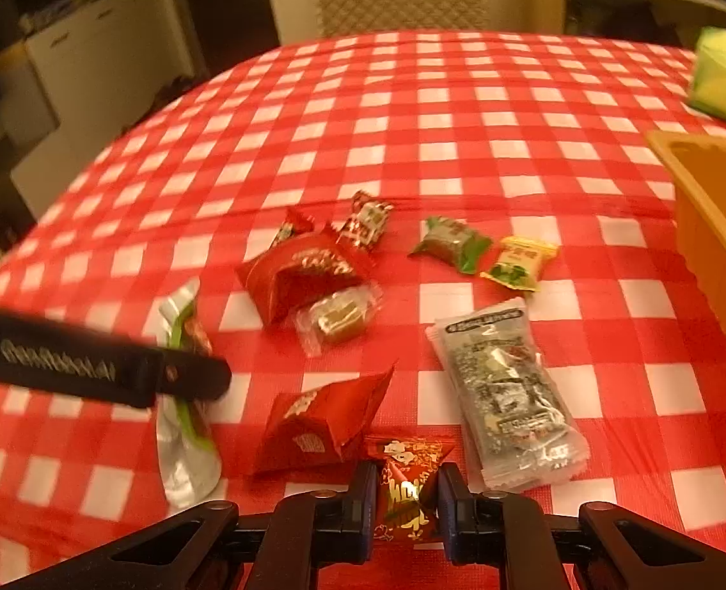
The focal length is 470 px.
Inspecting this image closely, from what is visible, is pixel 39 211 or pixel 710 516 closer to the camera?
pixel 710 516

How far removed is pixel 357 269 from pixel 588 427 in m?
0.140

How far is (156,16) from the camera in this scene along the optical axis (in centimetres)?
245.3

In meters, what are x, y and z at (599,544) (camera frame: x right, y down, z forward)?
(0.041, 0.042, 0.067)

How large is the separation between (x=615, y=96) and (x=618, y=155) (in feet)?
0.443

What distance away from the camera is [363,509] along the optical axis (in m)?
0.091

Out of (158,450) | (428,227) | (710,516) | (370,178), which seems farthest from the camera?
(370,178)

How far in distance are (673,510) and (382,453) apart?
12.6 cm

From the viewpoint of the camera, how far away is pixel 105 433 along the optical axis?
0.225 m

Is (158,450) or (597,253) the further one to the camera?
(597,253)

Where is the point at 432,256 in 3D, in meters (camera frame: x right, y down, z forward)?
(0.039, -0.022, 0.272)

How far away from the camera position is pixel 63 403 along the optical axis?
24.4 centimetres

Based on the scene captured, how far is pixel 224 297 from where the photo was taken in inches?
10.89

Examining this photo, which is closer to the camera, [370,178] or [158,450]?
[158,450]

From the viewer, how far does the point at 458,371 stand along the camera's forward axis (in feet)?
0.638

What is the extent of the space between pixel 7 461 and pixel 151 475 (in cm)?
12.1

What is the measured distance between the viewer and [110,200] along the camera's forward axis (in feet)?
1.333

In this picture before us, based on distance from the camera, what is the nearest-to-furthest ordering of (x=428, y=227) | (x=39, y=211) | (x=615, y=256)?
(x=615, y=256) → (x=428, y=227) → (x=39, y=211)

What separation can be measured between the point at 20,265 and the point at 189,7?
308.6 cm

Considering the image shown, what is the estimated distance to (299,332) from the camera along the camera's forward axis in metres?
0.242

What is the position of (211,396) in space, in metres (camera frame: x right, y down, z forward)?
(-0.060, 0.038, 0.178)

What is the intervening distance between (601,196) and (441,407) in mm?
188

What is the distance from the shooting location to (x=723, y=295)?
0.635ft
